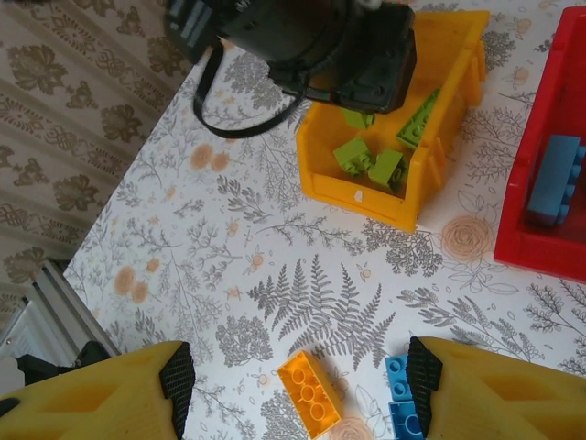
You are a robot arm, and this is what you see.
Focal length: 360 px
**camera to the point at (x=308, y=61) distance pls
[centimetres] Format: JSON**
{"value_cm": 19.3}

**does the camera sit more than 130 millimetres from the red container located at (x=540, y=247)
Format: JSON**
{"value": true}

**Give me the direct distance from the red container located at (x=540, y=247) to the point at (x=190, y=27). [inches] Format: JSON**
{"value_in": 9.7}

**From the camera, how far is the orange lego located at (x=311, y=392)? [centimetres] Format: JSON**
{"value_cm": 30.6}

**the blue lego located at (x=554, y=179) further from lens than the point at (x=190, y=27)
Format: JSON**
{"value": true}

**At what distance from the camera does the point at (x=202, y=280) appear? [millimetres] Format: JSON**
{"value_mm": 425}

